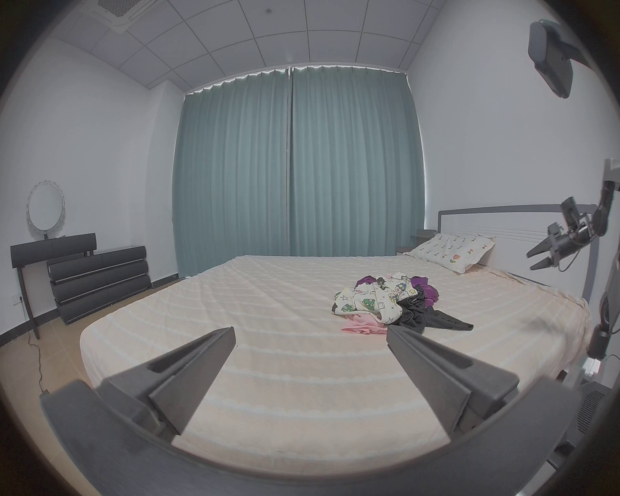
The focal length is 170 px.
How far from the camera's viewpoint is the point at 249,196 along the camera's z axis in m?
1.839

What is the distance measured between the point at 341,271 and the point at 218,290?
2.308ft

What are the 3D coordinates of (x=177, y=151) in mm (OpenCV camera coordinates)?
(-1877, -1382, 1807)

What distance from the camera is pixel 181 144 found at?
179.2 centimetres

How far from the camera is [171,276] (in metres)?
1.905

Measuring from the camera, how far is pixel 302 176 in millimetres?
1775

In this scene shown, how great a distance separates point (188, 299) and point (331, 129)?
206.5cm

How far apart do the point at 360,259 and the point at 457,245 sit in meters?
0.783

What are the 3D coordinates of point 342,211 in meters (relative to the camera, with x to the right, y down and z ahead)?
(0.371, -0.401, 1.802)

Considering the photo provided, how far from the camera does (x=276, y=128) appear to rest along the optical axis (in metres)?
1.711

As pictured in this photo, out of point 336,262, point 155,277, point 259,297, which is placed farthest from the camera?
point 155,277

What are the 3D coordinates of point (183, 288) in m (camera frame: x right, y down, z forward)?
(-0.600, 0.195, 0.676)

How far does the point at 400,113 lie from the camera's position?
1587 millimetres

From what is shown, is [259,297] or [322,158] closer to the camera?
[259,297]

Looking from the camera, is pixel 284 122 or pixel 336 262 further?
pixel 284 122

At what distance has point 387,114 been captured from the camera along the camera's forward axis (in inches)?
63.20

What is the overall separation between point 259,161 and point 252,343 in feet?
6.325

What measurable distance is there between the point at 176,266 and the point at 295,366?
8.270 feet

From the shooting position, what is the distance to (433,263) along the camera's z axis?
1074 millimetres

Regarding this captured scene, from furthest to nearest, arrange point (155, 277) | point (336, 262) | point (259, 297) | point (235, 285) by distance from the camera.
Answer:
point (155, 277)
point (336, 262)
point (235, 285)
point (259, 297)

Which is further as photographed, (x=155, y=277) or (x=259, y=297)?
(x=155, y=277)

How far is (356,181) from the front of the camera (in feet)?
5.741

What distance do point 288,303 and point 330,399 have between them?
1.305 ft
